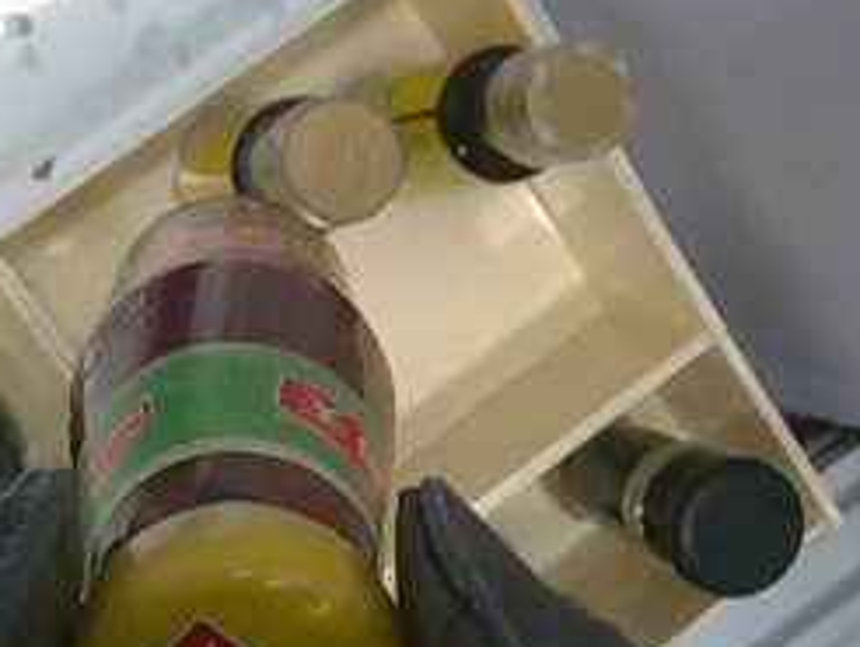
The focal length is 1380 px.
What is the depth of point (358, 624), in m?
0.116
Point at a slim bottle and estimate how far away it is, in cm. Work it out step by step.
Location: (707, 512)
Edge pixels: (652, 552), (713, 454)
Apparent size = sqrt((713 - 652)**2 + (552 - 454)**2) = 115 px
Real size ~ 3.3 cm
Depth = focal length * real size / apparent size = 1380 * 3.3 / 115 = 39.6 cm
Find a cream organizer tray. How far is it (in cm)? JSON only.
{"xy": [540, 309], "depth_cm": 48.3}
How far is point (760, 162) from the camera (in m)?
0.449
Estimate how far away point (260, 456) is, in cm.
13.2
